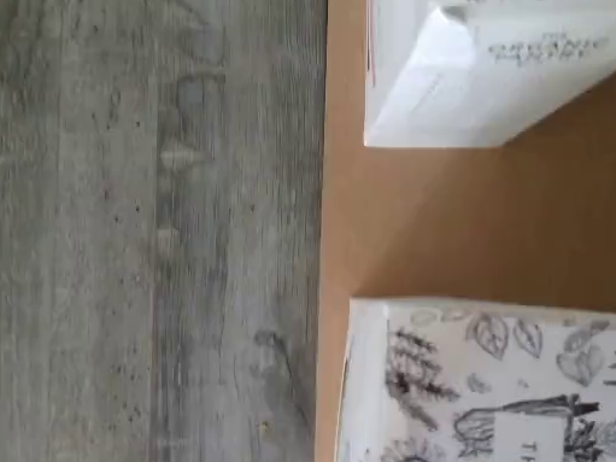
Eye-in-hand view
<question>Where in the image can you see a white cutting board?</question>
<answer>I don't see any white cutting board in this image.</answer>
<question>I need the actual distance from the spot at (28, 302) to the spot at (449, 343), not the on-screen one. (in cm)</question>
<answer>31.2 cm.</answer>
<question>The spot at (136, 168) is it farther from camera than the brown shelf board at (470, 218)?</question>
<answer>Yes.</answer>
